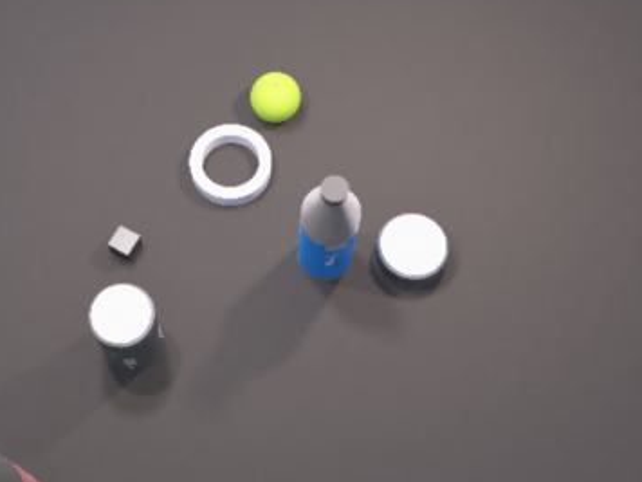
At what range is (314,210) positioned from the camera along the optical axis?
1.101 meters

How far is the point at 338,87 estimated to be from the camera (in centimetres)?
135.0

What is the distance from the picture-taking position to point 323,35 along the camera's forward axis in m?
1.378

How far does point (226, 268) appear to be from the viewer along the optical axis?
49.23 inches

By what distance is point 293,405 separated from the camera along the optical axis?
1.194m

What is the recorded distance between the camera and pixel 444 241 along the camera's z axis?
1.241m
